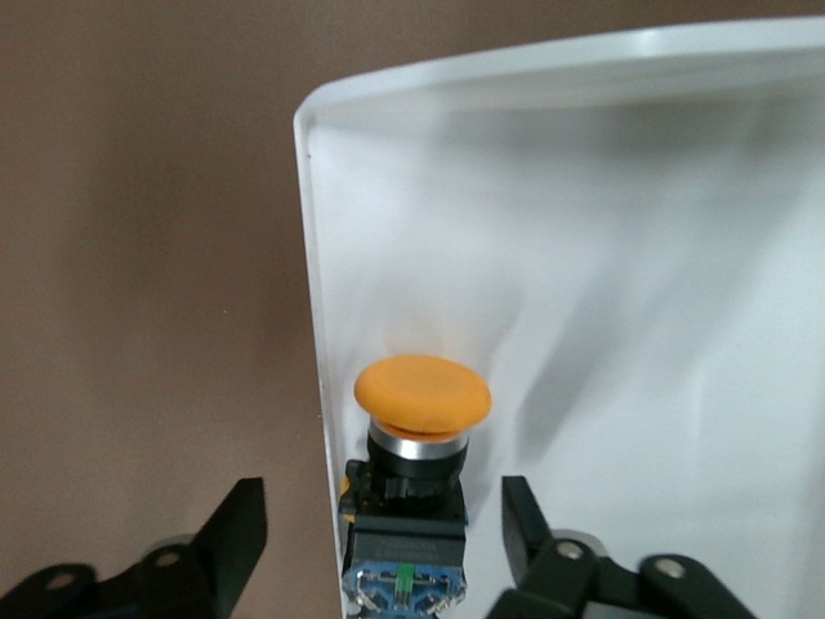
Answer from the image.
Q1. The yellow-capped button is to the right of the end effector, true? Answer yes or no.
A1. yes

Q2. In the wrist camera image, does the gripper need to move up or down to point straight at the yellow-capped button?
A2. up

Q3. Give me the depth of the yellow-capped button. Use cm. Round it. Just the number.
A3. 14

